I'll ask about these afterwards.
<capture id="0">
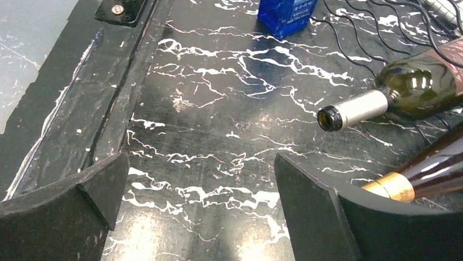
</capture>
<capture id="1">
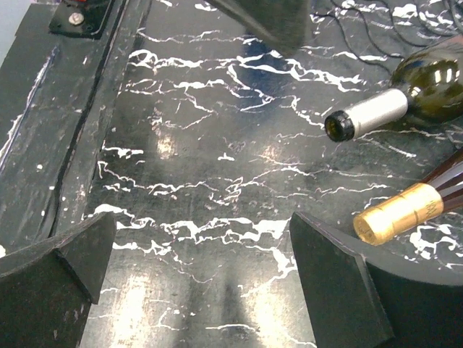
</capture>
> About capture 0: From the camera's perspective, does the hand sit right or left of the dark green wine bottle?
left
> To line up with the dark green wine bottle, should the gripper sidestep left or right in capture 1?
right
